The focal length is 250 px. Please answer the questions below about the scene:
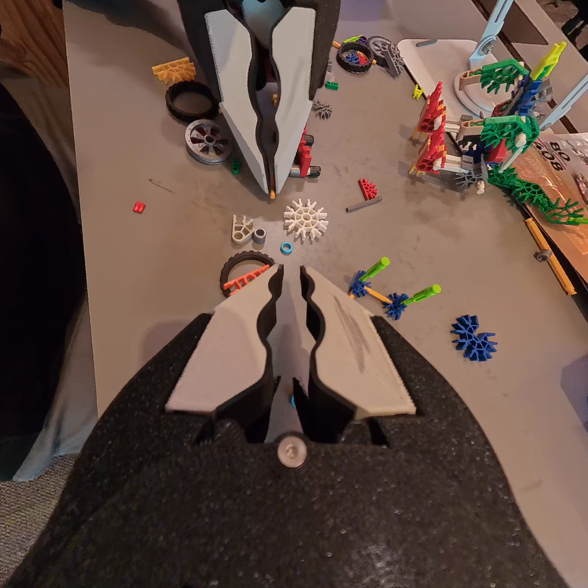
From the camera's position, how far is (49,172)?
242 mm

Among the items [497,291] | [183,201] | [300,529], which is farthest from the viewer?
[497,291]

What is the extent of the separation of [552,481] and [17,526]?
1101 mm

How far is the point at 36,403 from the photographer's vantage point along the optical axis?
21.8 cm

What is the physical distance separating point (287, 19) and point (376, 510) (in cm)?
22.0

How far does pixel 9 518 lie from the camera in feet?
2.073

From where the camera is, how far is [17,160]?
20.5 cm

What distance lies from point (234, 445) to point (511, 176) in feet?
1.164

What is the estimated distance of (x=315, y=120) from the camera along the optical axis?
0.254 metres

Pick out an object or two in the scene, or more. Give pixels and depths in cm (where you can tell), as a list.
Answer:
- grey tabletop (127,254): 17.4 cm
- small blue ring (292,401)

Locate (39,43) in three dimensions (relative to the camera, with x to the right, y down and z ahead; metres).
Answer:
(-0.553, -0.543, 0.535)

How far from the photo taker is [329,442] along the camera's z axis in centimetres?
16.1

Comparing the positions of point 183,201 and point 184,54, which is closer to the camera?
point 183,201

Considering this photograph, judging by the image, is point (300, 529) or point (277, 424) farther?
point (277, 424)

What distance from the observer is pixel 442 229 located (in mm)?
240

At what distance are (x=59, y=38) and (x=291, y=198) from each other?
2.528ft

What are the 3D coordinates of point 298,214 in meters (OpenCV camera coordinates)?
(0.004, -0.067, 0.206)

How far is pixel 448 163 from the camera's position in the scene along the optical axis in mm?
233
